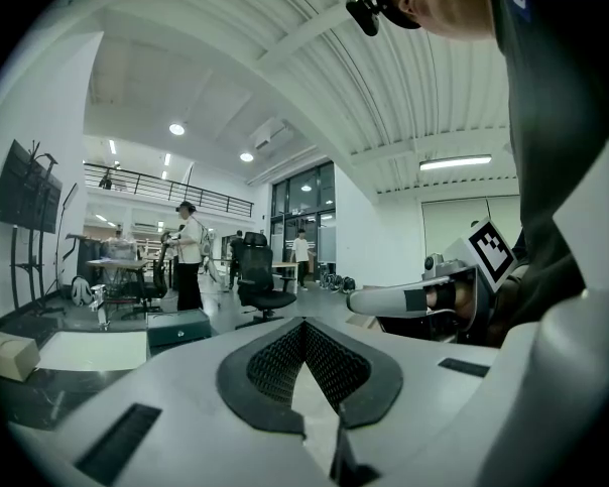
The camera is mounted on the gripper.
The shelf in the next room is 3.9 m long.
### From where this photo was taken, how far away is the box @ [176, 331]? Answer in a sentence.
The distance from the camera to the box @ [176, 331] is 0.40 m.

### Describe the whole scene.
A gripper with dark textured fingers fills the foreground, and a person stands close by on the right next to a device bearing a black-and-white square marker. Behind them is a bright, high-ceilinged room with a black office chair, tables and several people standing. A railed upper level runs along the back, and tall dark-framed windows let you see out.

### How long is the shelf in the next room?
3.9 m

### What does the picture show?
A wide-angle view from a gripper in a large white indoor workspace, with several people, an office chair and various equipment.

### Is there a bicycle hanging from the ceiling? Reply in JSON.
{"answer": "no"}

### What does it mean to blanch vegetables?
Boil briefly, then cool in ice water

